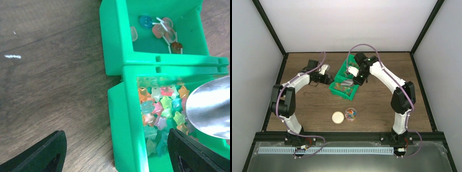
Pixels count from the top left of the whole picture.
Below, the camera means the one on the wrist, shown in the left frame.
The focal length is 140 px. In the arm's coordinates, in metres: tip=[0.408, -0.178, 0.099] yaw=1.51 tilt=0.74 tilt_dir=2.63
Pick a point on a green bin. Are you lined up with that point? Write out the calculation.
Green bin: at (129, 118)
Going straight down, the gripper lands at: (91, 129)
Offset right in the picture: about 0.014 m
Offset up in the picture: about 0.014 m
Picture right, in the arm's axes = (cos(yaw), sin(yaw)) = (cos(1.51), sin(1.51)) = (0.061, 0.998)
Picture up, in the arm's axes = (-sin(yaw), cos(yaw)) = (-0.998, 0.061)
Move = offset right * picture right + offset up * picture up = 0.014 * (0.061, 0.998) + 0.014 * (-0.998, 0.061) = (-0.013, 0.015) m
New position = tip + move = (0.408, -0.178) + (-0.013, 0.015) = (0.395, -0.163) m
Distance to move = sqrt((-0.013)^2 + 0.015^2) = 0.01985 m
Lined up (within 0.02 m)? 0.01985 < 0.02, so yes
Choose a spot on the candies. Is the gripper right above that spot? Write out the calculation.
Candies: at (162, 107)
Going straight down, the gripper lands at: (91, 129)
Offset right in the picture: about 0.103 m
Offset up in the picture: about 0.028 m
Picture right, in the arm's axes = (cos(yaw), sin(yaw)) = (cos(1.51), sin(1.51)) = (0.061, 0.998)
Picture up, in the arm's axes = (-sin(yaw), cos(yaw)) = (-0.998, 0.061)
Move = offset right * picture right + offset up * picture up = 0.103 * (0.061, 0.998) + 0.028 * (-0.998, 0.061) = (-0.022, 0.105) m
New position = tip + move = (0.408, -0.178) + (-0.022, 0.105) = (0.386, -0.073) m
Distance to move = sqrt((-0.022)^2 + 0.105^2) = 0.107 m
Lined up (within 0.02 m)? 0.107 >= 0.02, so no
